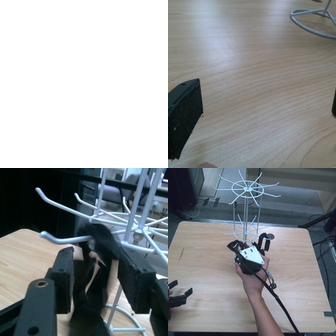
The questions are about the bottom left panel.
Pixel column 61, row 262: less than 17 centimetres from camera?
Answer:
Yes.
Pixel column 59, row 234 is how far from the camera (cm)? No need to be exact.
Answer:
142 centimetres.
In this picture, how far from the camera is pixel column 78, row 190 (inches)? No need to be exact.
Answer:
52 inches.
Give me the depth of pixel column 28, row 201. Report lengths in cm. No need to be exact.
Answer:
130 centimetres.
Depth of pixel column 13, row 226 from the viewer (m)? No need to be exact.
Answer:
1.33 metres.
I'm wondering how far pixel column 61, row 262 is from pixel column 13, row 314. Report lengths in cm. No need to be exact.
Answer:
3 centimetres.
